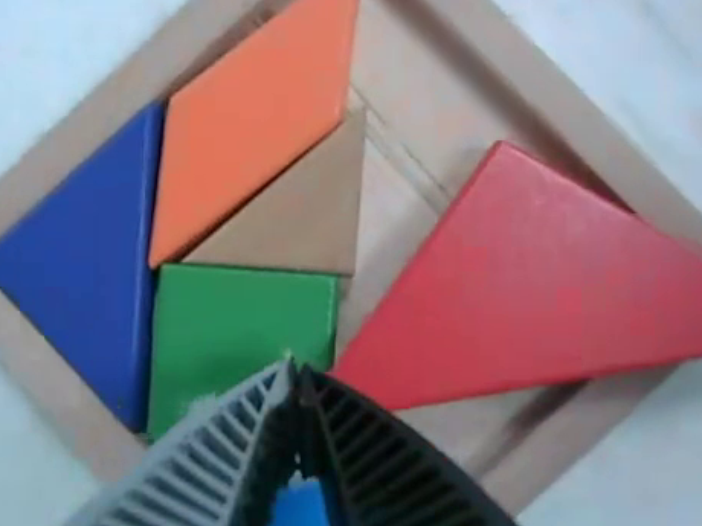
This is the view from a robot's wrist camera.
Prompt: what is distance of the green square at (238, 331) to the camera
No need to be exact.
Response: ~13 centimetres

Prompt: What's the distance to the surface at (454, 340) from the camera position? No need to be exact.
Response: ~13 centimetres

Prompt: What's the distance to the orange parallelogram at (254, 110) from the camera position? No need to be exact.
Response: ~13 centimetres

